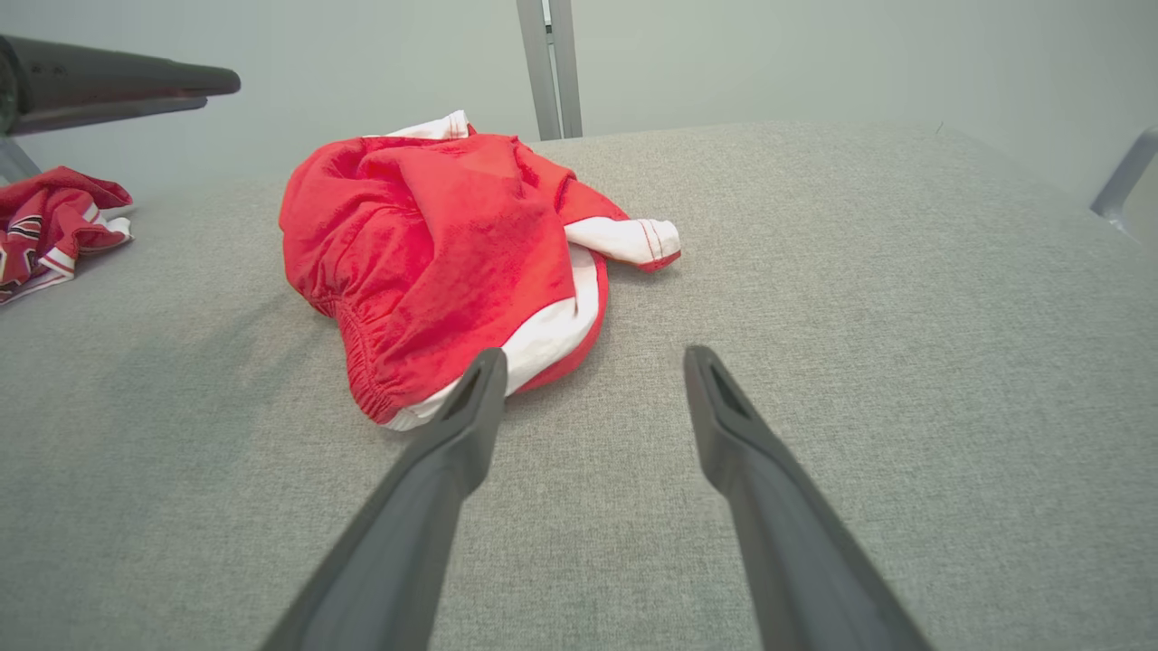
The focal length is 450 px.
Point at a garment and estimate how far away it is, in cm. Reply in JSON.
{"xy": [452, 236], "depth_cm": 21.5}
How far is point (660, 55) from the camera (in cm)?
68.8
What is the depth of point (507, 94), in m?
0.732
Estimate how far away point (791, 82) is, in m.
0.708
